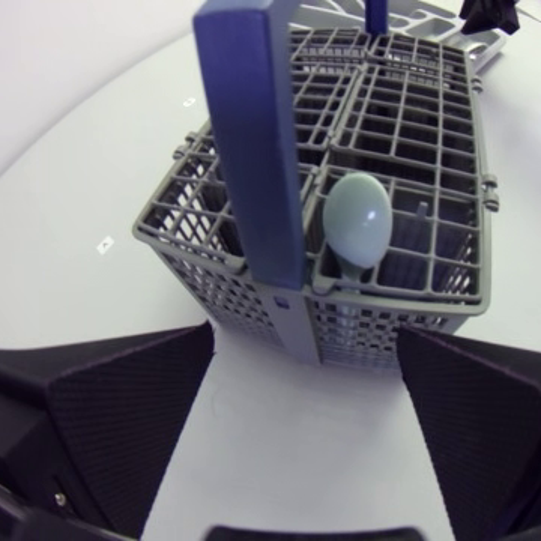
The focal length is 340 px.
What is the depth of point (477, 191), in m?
0.134
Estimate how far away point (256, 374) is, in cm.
21.4
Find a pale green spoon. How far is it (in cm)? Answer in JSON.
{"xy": [358, 218], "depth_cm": 10.4}
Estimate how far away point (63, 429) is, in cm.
3.7
